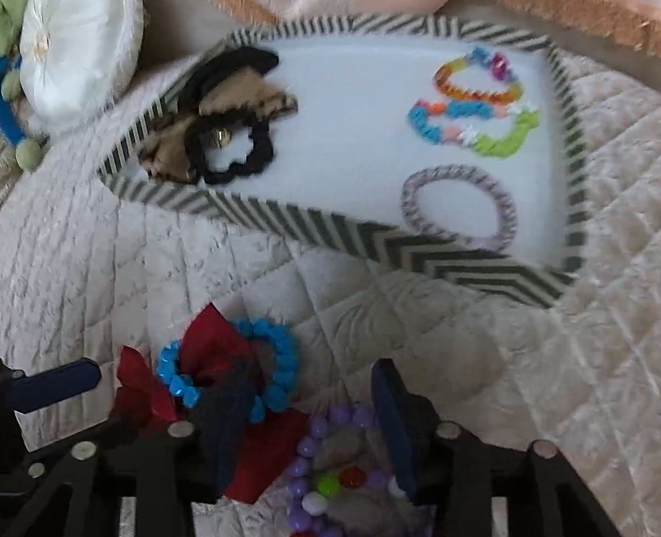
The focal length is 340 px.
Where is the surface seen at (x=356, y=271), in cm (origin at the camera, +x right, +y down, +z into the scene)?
(1.3, 0.1, 16.6)

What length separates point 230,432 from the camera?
0.263ft

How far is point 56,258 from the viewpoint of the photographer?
249 mm

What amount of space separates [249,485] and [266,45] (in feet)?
1.269

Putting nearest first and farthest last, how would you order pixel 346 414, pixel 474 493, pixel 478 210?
pixel 474 493, pixel 346 414, pixel 478 210

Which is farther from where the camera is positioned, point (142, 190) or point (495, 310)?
point (142, 190)

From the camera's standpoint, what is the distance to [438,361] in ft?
0.440

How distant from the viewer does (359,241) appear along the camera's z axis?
0.489 ft

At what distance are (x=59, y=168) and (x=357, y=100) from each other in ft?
1.475

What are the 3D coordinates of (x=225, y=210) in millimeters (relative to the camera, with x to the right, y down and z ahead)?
(-59, -33, 180)

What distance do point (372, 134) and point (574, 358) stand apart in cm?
17.5

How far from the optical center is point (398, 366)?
0.138 meters

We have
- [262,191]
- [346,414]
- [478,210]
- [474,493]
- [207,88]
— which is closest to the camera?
[474,493]

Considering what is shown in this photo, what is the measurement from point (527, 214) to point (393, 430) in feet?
0.425

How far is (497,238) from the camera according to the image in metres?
0.150

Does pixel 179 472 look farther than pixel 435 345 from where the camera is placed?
No

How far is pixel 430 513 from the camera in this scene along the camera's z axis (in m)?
0.100

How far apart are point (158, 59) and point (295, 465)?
2.257 feet

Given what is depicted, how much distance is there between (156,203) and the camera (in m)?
0.221

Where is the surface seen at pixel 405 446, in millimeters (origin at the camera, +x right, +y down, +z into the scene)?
(20, 46, 77)

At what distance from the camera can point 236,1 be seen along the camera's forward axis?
0.342 m

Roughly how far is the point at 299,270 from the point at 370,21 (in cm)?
24.6

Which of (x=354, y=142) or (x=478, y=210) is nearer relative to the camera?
(x=478, y=210)
